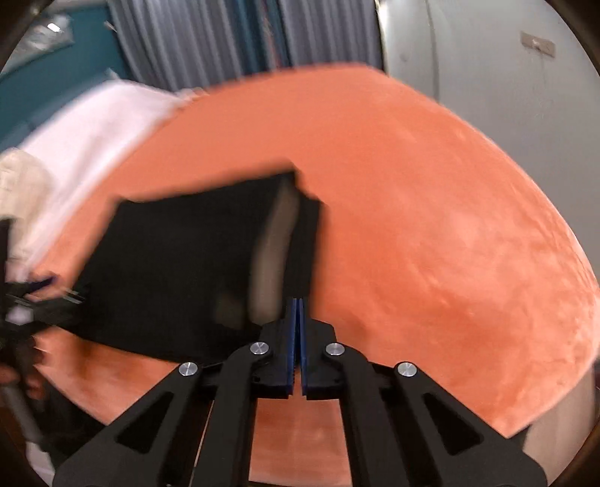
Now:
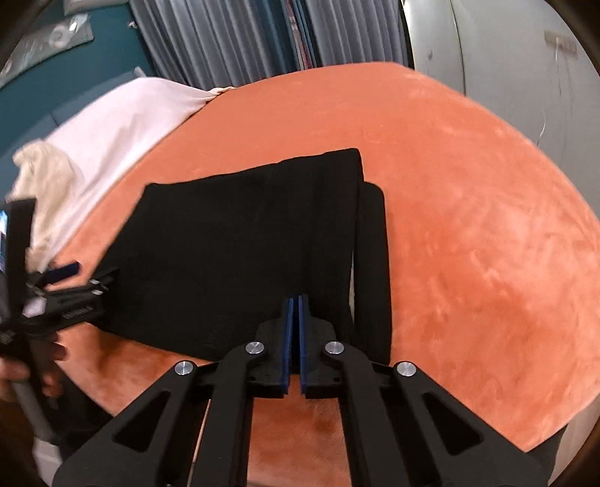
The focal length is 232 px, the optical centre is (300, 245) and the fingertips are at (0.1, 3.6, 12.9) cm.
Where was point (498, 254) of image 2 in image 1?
[441, 262]
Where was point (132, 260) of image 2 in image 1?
[106, 272]
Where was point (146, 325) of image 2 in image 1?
[122, 332]
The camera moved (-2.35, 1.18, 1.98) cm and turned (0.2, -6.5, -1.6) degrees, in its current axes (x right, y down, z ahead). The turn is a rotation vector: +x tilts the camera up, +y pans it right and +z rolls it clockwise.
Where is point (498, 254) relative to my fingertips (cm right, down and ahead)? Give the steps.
Match in image 1: (441, 262)
Lens distortion: too large to triangulate
Depth by eye ≈ 13.8 cm
Right of the camera ≈ 16.4 cm
Down from the camera ≈ 0.8 cm
From the fingertips = (right, down, depth) - fingertips = (16.4, 0.8, 13.8) - (0.1, 3.6, 12.9) = (16.3, -2.8, 0.9) cm
Between the fingers? no
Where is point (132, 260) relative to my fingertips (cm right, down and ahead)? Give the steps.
Match in image 1: (106, 272)
Lens distortion: too large to triangulate
Depth by eye ≈ 19.8 cm
Right of the camera ≈ -17.8 cm
Down from the camera ≈ 1.6 cm
From the fingertips = (right, down, depth) - fingertips = (-17.8, 1.6, 19.8) - (0.1, 3.6, 12.9) = (-17.9, -2.0, 6.9) cm
Between the fingers? no
